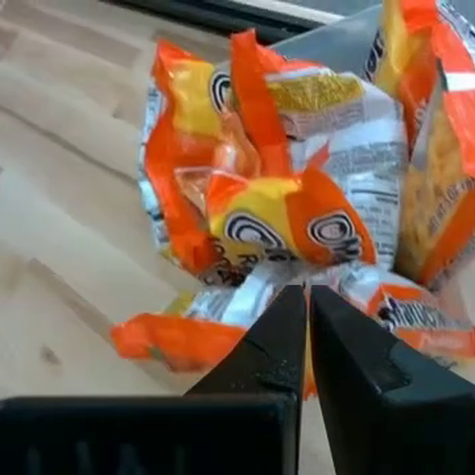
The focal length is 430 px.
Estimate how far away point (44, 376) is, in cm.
30.8
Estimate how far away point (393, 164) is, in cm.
15.7
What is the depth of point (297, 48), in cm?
23.2
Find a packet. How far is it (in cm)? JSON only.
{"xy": [323, 126], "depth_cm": 16.4}
